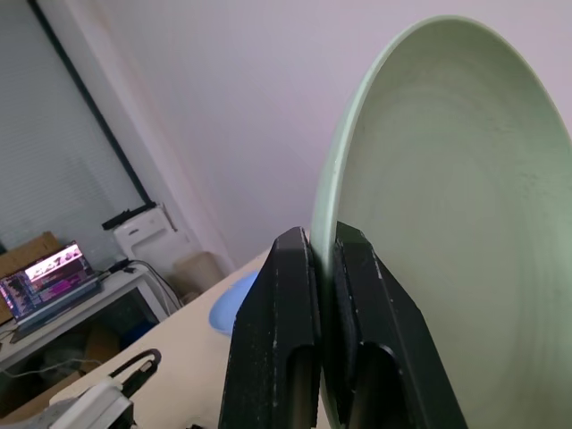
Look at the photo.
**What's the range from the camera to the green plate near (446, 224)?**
147 millimetres

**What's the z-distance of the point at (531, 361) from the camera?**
159 millimetres

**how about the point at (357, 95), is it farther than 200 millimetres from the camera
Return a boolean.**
False

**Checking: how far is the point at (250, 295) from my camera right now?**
69 millimetres

